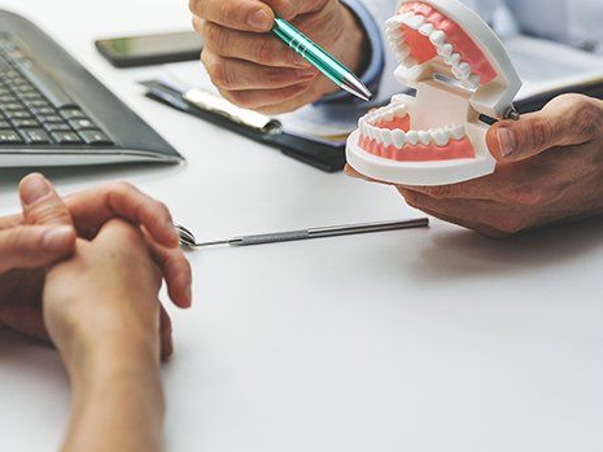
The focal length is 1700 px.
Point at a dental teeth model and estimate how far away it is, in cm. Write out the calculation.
Position in the image: (440, 99)
Edges: (409, 184), (463, 5)
Size in pixels = sqrt((463 - 409)**2 + (184 - 5)**2) = 187 px
True size ~ 11.3 cm
Distance from the camera = focal length * true size / size in pixels = 1700 * 11.3 / 187 = 102.7 cm
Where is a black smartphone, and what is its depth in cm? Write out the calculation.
Position in the image: (151, 48)
Edges: (100, 52), (202, 45)
Size in pixels = sqrt((202 - 100)**2 + (52 - 45)**2) = 102 px
True size ~ 8.9 cm
Distance from the camera = focal length * true size / size in pixels = 1700 * 8.9 / 102 = 148.3 cm
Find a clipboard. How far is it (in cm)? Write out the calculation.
Position in the image: (257, 135)
Edges: (140, 83), (342, 166)
Size in pixels = sqrt((342 - 140)**2 + (166 - 83)**2) = 218 px
True size ~ 15.9 cm
Distance from the camera = focal length * true size / size in pixels = 1700 * 15.9 / 218 = 124.0 cm
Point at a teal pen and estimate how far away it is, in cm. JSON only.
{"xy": [301, 43], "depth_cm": 114.4}
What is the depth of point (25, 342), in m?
0.961
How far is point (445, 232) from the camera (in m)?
1.098
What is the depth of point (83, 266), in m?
0.918
